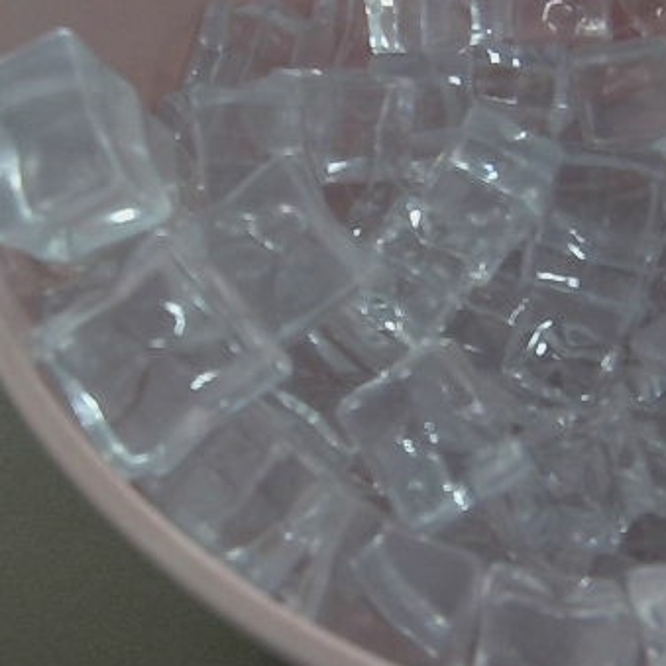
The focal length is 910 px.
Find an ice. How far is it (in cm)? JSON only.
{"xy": [65, 183], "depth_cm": 13.4}
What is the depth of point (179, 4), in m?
0.199
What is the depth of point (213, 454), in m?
0.127
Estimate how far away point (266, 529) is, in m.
0.127
